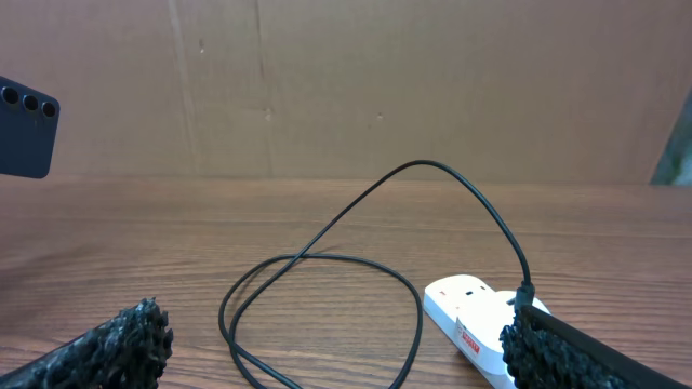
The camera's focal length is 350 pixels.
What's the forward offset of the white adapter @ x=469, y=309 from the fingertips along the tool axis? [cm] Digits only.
14.2

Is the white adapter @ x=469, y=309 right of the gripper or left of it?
right

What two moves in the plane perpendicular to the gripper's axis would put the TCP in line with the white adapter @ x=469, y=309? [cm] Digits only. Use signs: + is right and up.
[9.9, -12.7]

